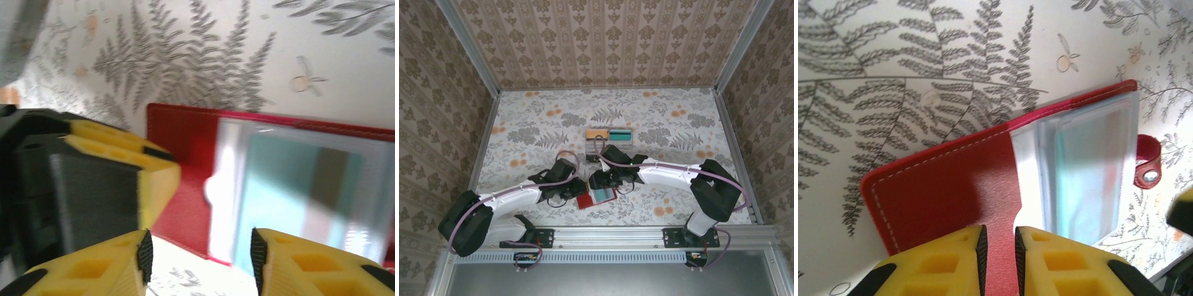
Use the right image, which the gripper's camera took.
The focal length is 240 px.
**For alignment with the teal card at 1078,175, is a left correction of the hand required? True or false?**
false

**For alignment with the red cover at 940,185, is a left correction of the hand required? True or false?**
true

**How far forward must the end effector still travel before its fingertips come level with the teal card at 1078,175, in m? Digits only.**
0.04

